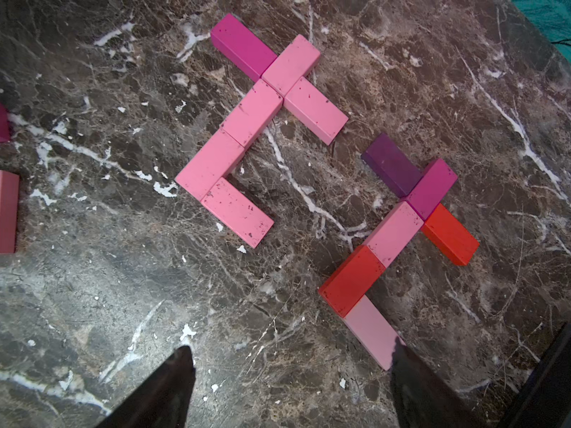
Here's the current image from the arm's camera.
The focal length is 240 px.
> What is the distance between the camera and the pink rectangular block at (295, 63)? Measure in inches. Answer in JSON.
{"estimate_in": 9.3}
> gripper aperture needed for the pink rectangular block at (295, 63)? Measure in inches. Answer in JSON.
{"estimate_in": 1.2}
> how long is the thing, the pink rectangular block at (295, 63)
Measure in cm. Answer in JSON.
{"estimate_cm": 6.0}
